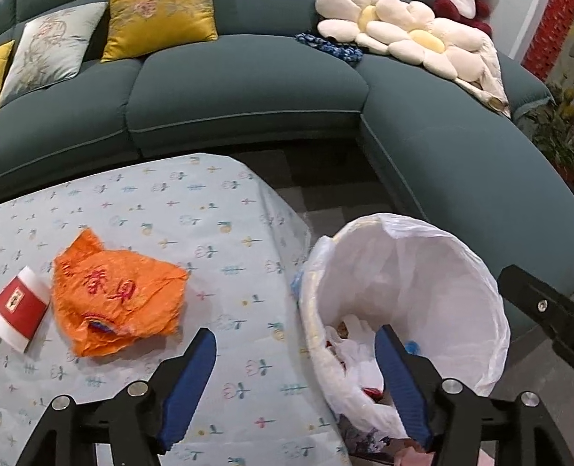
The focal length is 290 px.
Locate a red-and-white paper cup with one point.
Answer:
(18,308)

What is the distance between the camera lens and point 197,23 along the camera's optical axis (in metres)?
0.77

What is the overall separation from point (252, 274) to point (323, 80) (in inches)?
26.64

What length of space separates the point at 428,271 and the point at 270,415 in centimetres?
28.3

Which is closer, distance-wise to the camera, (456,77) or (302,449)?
(302,449)

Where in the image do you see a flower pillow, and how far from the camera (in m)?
(391,28), 0.938 m

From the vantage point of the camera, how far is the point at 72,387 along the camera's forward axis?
0.643ft

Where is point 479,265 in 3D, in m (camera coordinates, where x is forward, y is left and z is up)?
(0.308, -0.245, -0.037)

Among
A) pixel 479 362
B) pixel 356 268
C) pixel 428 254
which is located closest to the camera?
pixel 479 362

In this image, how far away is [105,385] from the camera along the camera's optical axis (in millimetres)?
206

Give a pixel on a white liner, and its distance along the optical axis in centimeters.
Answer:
(448, 287), 35.3 centimeters

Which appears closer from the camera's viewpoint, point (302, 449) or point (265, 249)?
point (302, 449)

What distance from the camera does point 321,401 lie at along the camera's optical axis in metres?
0.23

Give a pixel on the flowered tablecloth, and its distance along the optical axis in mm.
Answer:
[199, 212], 341 mm

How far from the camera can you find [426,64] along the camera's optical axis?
0.89 metres

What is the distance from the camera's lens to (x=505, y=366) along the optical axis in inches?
26.85

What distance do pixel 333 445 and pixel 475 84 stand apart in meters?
1.28

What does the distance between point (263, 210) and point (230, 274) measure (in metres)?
0.10

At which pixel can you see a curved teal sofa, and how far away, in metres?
(246, 85), 0.694 metres

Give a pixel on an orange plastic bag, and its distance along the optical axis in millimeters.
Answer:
[119,301], 227 millimeters

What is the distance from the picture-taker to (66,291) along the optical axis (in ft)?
0.73

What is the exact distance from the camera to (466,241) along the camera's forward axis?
49.0cm

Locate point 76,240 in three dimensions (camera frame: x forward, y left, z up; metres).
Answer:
(0.269, 0.241, -0.004)
